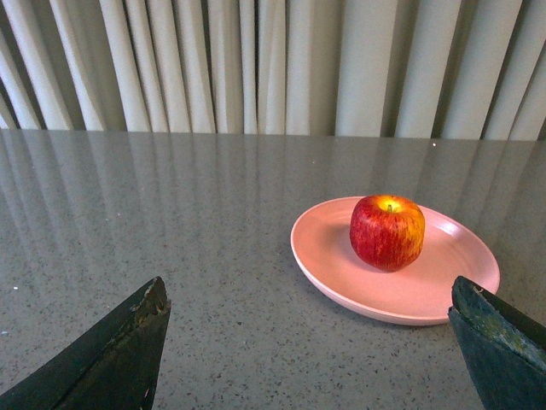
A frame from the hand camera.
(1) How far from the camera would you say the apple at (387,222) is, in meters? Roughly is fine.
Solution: 0.30
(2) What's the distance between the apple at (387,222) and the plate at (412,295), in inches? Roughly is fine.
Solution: 3
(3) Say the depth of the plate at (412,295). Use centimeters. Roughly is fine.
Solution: 31
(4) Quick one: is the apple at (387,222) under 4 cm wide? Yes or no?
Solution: No.
